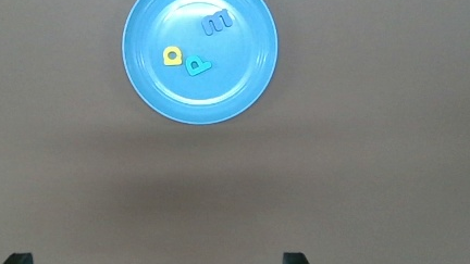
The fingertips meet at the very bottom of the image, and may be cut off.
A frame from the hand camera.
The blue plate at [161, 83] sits 16.0 inches from the gripper's fingertips.
